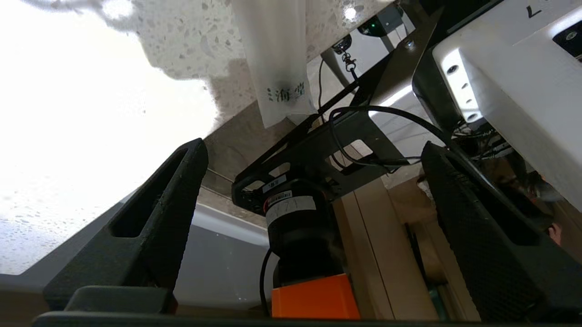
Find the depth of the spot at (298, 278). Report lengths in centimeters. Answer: Roughly 33.8 centimeters from the viewpoint.
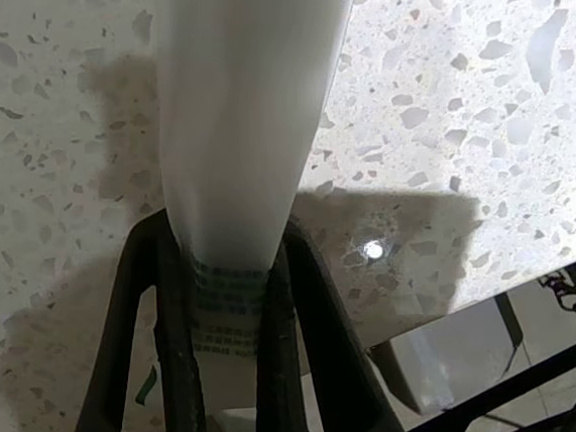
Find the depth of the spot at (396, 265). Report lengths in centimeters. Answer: Roughly 14.3 centimeters from the viewpoint.
